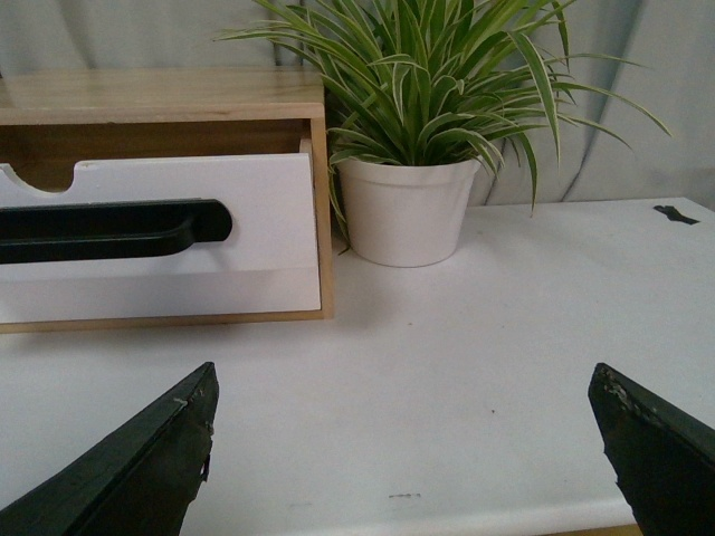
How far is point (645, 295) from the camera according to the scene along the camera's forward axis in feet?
1.613

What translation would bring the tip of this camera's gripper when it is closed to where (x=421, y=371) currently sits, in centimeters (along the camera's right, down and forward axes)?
(4.8, 6.4, 29.2)

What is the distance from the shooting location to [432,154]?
1.608 ft

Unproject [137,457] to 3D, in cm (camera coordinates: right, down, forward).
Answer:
(-3.4, 2.9, 6.9)

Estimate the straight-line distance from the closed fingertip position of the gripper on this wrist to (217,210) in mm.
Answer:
215

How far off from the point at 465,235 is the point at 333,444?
15.42 inches

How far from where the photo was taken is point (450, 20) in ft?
1.448

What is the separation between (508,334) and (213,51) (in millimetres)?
476

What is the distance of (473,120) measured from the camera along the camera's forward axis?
1.536 ft

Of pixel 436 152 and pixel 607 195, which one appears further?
pixel 607 195

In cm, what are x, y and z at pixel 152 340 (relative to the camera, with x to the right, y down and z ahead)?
(-20.0, 6.5, 43.2)

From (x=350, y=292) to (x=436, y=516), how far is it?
27.0 centimetres

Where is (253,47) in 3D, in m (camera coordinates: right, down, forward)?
(-0.128, -0.276, 0.539)

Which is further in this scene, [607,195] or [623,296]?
[607,195]

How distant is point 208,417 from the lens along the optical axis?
3.70 inches

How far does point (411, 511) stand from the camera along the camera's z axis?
0.279 m

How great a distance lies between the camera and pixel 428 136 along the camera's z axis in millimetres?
467

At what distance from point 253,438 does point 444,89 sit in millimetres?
357

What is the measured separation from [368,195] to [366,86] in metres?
0.115

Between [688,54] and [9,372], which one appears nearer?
[9,372]

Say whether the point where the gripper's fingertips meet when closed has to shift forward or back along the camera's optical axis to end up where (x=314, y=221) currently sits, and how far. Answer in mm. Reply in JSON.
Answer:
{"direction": "forward", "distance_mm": 202}

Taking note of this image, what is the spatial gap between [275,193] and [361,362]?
0.186 meters

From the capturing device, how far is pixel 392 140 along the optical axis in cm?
49.0

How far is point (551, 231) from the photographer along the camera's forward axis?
63.4 cm

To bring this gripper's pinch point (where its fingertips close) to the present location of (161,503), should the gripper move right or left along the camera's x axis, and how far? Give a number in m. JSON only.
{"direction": "left", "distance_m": 0.042}

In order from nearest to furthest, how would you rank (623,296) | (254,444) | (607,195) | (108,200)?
(108,200) → (254,444) → (623,296) → (607,195)

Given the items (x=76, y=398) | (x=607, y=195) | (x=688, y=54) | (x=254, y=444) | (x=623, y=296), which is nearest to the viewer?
(x=254, y=444)
